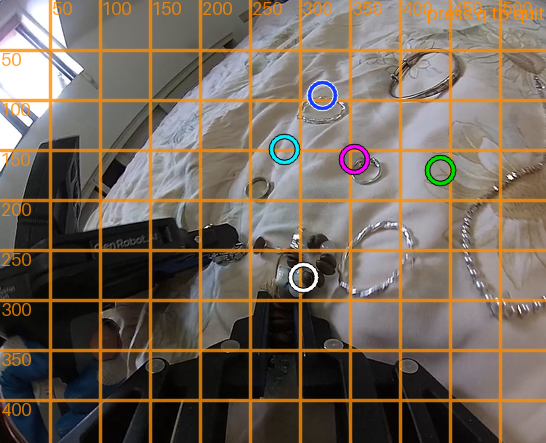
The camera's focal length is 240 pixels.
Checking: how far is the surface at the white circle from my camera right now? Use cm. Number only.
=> 10.9
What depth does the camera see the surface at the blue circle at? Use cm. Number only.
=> 19.7
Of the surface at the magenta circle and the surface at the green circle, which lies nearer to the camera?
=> surface at the green circle
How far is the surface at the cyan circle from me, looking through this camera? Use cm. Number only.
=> 18.6
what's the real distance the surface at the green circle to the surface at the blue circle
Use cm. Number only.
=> 13.9
